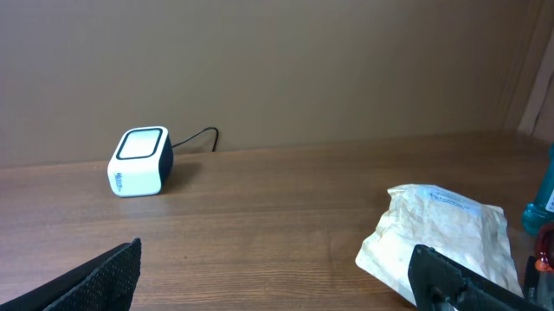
<question>Report the depth value at the point at column 122, row 274. (in meters) Round it.</question>
<answer>0.08 meters</answer>
<question>Is the gap between the camera and the point at column 202, row 34 smaller than 0.2 meters? (yes/no)</question>
<answer>No</answer>
<question>What's the depth of the point at column 273, row 142 in this frame (meters)? Round it.</question>
<answer>0.64 meters</answer>
